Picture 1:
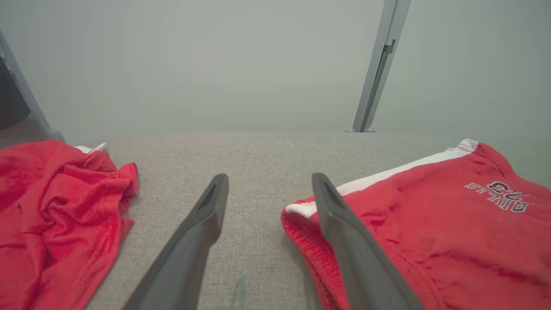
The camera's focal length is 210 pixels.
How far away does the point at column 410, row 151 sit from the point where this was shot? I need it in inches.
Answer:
12.9 in
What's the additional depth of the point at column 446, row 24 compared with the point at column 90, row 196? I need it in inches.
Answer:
14.3 in
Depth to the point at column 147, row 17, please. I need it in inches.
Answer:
19.6 in
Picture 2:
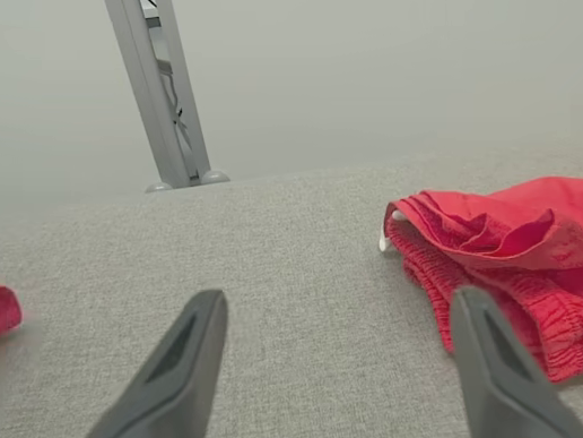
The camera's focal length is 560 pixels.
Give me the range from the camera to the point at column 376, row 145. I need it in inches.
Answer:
30.1 in
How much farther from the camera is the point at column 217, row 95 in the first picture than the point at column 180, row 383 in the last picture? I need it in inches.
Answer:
21.0 in
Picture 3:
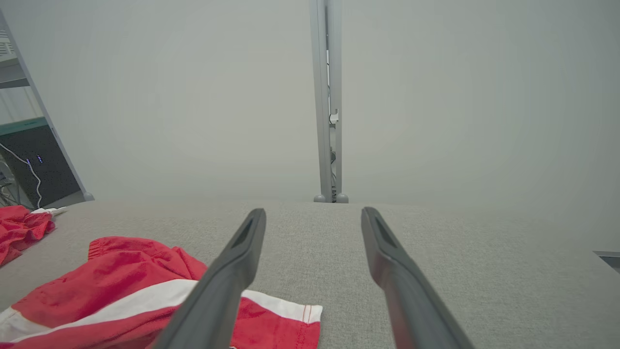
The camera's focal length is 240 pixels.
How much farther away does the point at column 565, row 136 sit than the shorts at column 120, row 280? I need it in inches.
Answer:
13.5 in
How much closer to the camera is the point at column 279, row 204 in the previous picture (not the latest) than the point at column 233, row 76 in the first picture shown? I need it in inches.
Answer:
7.2 in
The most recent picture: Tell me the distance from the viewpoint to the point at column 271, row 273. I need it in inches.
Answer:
11.5 in
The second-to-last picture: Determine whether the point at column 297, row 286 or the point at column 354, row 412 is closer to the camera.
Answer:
The point at column 354, row 412
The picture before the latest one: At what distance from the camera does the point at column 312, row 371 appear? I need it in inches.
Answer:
10.0 in
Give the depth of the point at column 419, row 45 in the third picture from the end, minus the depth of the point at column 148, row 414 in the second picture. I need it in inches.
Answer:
19.4 in
